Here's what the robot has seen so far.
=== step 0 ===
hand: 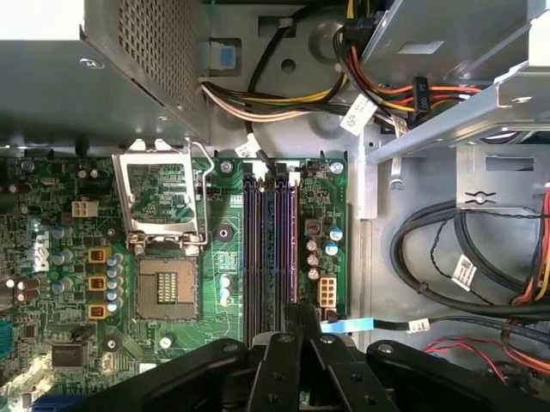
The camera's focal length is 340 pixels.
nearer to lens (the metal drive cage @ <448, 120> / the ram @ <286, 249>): The metal drive cage
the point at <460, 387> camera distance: 0.09 metres
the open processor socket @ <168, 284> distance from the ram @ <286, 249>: 0.08 metres
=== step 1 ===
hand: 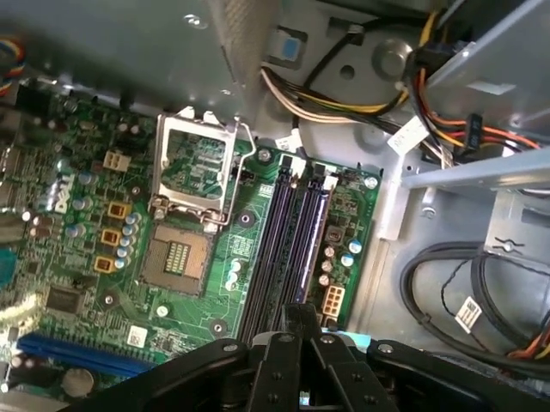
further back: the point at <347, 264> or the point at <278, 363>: The point at <347, 264>
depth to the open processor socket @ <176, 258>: 0.22 metres
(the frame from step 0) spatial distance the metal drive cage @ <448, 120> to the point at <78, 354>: 0.25 metres
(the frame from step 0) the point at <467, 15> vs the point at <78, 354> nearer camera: The point at <467, 15>
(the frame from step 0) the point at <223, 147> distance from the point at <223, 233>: 0.06 metres
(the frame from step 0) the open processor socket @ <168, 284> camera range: 0.22 metres
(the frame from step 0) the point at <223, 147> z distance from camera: 0.23 metres
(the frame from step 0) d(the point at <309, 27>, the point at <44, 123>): 0.17 metres
